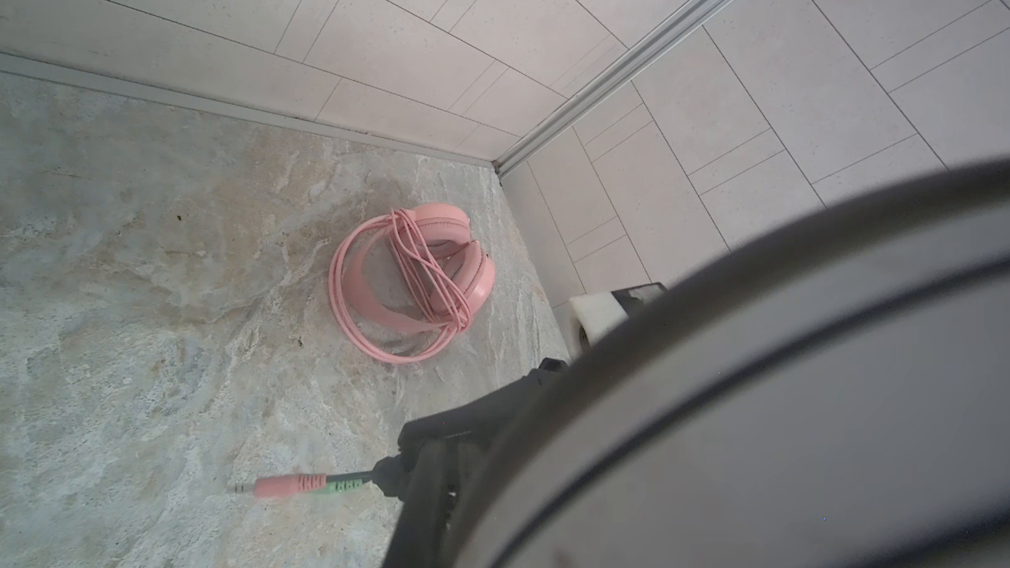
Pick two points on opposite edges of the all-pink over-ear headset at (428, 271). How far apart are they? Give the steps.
Real span ≈ 20.9 cm
Edge pixels: (338, 321), (479, 243)
Span in the image = √((479 - 338)² + (321 - 243)²) = 161 px
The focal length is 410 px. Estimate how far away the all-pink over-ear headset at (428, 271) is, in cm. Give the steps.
Distance from the camera = focal length · real span / span in the image = 410 · 20.9 / 161 = 53.2 cm
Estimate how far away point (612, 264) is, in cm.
80.1
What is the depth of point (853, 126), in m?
0.579
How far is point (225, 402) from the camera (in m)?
0.369
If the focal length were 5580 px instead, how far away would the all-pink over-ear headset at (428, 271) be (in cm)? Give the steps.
Distance from the camera = focal length · real span / span in the image = 5580 · 20.9 / 161 = 724.4 cm
